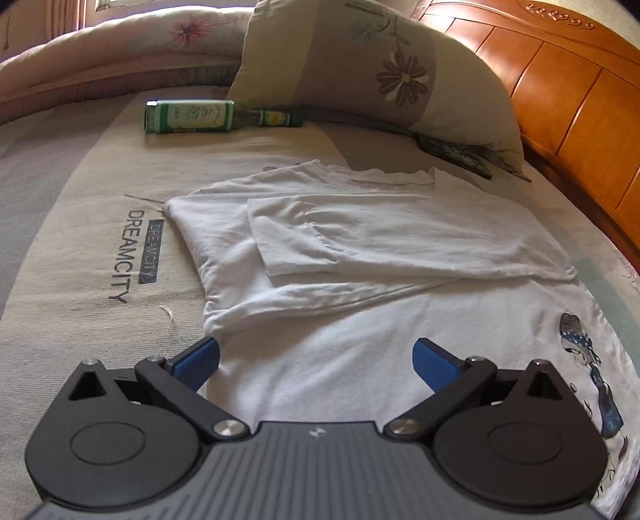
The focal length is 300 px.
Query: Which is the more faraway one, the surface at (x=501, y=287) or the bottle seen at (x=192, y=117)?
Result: bottle seen at (x=192, y=117)
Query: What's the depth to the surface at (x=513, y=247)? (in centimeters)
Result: 29.3
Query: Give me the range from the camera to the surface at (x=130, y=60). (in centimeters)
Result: 43.8
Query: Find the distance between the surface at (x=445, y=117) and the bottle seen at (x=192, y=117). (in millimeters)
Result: 449
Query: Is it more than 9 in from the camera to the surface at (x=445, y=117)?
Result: Yes.
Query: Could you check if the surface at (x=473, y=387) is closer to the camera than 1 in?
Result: No.
